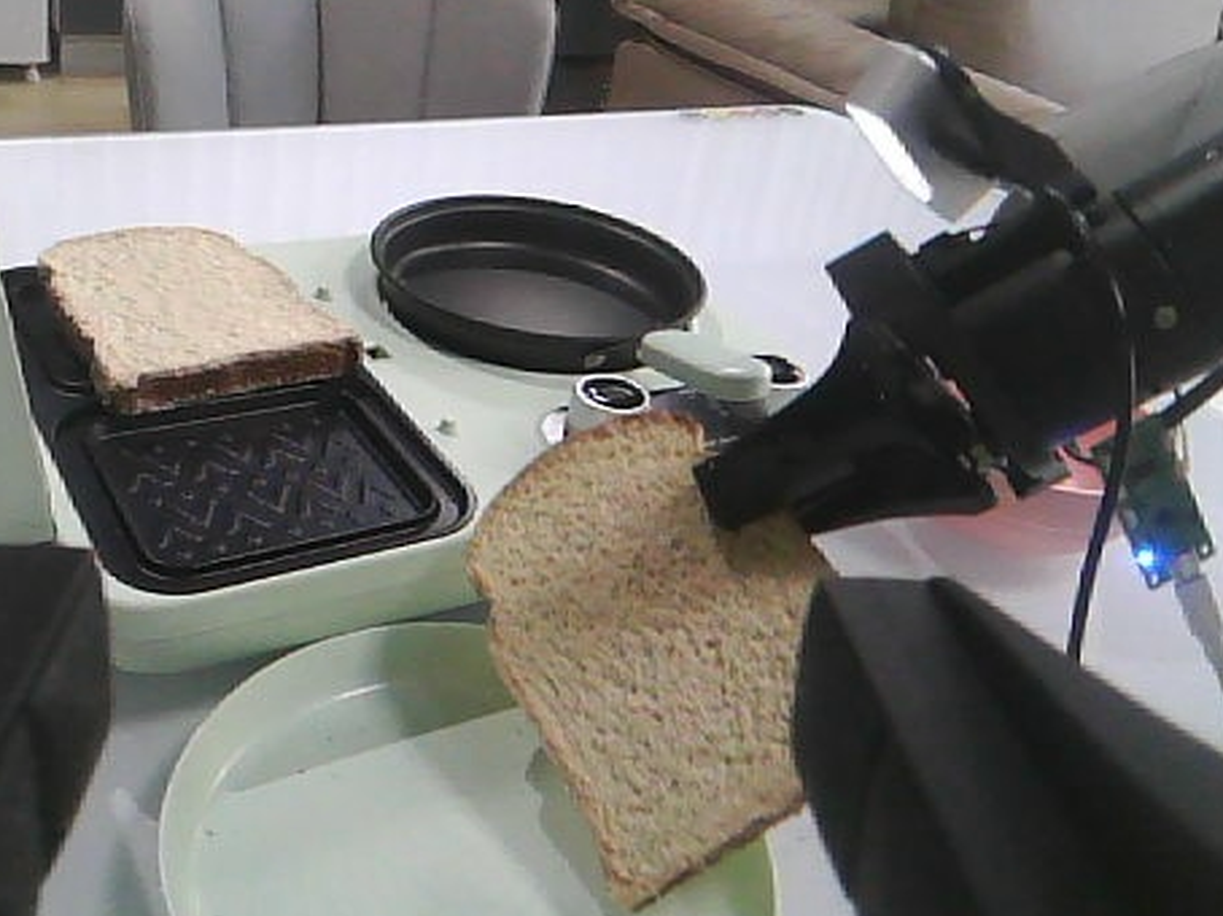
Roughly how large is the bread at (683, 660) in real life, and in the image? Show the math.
Physical span ≈ 12.9 cm
Edge pixels: (571, 441), (769, 827)
Span in the image = √((769 - 571)² + (827 - 441)²) = 434 px
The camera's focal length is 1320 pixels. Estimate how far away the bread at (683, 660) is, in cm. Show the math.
Distance from the camera = focal length × physical span / span in the image = 1320 × 12.9 / 434 = 39.2 cm
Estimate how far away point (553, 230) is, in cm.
71.2
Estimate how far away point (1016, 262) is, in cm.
34.9
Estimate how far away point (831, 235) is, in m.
0.941
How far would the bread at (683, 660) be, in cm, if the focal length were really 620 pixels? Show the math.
Distance from the camera = focal length × physical span / span in the image = 620 × 12.9 / 434 = 18.4 cm
